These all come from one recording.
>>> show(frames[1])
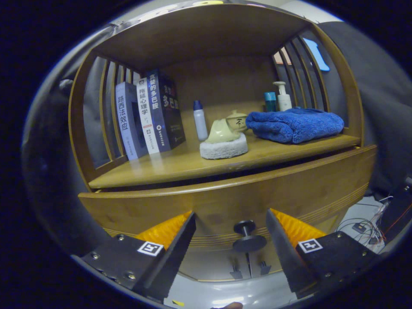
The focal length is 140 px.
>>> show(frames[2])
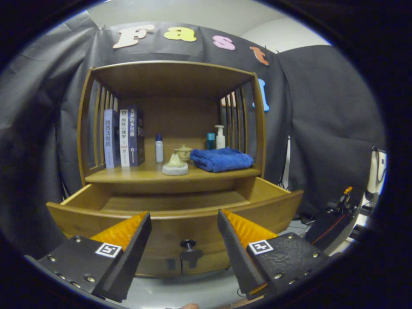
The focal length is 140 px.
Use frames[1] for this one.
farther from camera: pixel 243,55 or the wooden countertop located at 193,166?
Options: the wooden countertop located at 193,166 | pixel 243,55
pixel 243,55
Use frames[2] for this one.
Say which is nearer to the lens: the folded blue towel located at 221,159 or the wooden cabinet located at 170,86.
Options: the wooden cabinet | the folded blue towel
the folded blue towel
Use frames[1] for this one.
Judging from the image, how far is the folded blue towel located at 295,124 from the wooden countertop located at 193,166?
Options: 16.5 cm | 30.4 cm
16.5 cm
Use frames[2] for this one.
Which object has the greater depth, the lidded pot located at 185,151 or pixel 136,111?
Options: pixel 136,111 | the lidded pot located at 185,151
the lidded pot located at 185,151
